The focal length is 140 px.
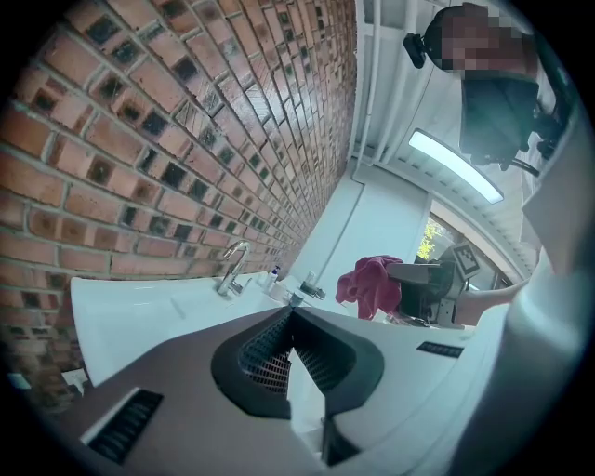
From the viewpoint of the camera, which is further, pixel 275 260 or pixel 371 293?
pixel 275 260

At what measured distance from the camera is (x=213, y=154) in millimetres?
302

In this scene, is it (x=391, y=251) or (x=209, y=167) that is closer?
(x=209, y=167)

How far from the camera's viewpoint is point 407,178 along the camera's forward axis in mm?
1686

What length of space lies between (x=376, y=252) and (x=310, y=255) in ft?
2.966

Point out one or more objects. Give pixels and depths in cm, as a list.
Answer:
- faucet (233, 270): 54.2 cm
- cloth (370, 283): 22.5 cm

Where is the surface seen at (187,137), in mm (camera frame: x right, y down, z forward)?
(-234, -215, 221)

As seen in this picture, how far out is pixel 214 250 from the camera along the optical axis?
1.578 feet

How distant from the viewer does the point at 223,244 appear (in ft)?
1.679

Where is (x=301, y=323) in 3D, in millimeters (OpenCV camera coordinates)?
(5, 62, 89)

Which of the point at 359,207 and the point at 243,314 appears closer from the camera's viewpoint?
the point at 243,314

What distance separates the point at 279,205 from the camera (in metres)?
0.756

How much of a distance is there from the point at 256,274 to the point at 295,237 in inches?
21.93

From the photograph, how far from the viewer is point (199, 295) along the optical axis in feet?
1.395

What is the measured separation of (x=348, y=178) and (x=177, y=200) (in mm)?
2136

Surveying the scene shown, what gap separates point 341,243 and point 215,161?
67.99 inches

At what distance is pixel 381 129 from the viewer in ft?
4.670

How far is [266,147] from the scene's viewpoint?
1.467 ft
